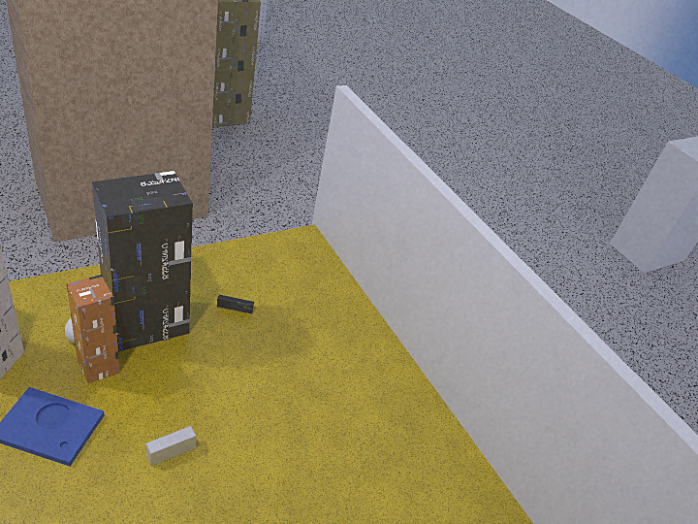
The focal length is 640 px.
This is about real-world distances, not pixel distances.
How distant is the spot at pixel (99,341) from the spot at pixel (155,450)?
around 166 millimeters

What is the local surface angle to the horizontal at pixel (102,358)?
around 90°

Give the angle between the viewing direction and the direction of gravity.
around 50°

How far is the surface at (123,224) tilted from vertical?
around 0°

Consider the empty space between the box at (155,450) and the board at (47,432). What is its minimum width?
around 78 millimeters

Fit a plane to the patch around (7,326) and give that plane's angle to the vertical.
around 0°

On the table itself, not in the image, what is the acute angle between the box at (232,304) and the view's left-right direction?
around 6°

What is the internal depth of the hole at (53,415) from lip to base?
around 4 millimeters

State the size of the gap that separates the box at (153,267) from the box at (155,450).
around 178 millimeters

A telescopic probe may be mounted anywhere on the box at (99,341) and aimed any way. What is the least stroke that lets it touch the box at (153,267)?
around 10 millimeters

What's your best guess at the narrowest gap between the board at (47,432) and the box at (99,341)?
around 38 millimeters

